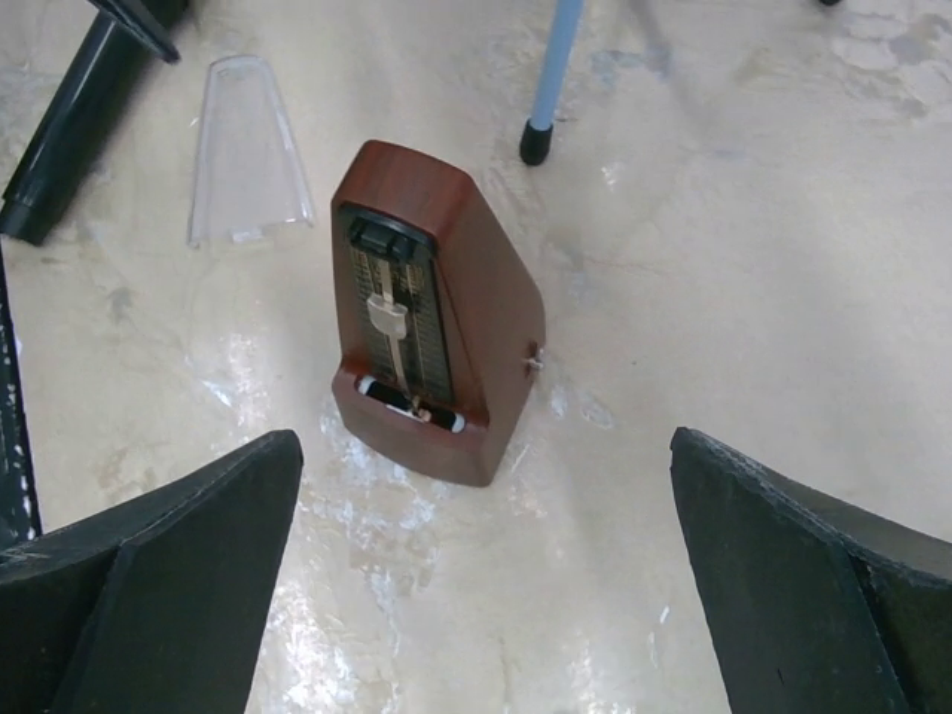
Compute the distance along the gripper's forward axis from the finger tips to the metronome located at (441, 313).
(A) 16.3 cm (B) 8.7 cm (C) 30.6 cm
B

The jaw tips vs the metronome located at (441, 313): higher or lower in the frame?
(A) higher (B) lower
B

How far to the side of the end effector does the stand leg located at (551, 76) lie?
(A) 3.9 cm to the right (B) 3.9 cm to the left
A

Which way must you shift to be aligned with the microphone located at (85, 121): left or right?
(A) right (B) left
B

